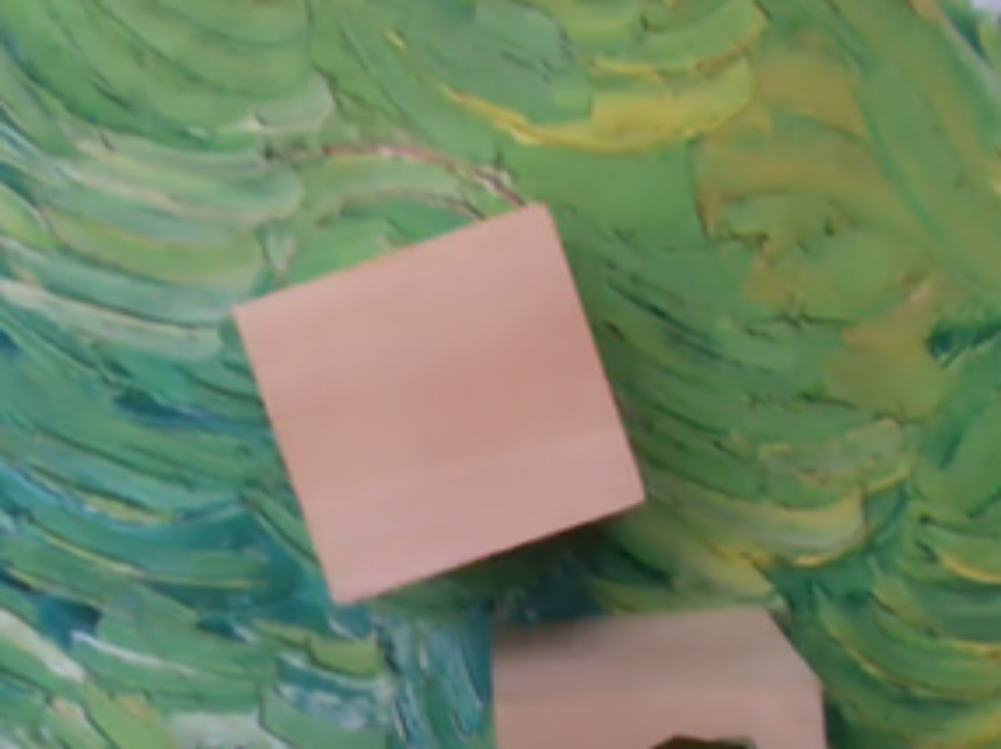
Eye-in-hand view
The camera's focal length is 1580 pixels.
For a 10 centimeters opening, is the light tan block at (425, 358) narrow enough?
Yes.
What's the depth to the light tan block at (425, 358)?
285 millimeters.
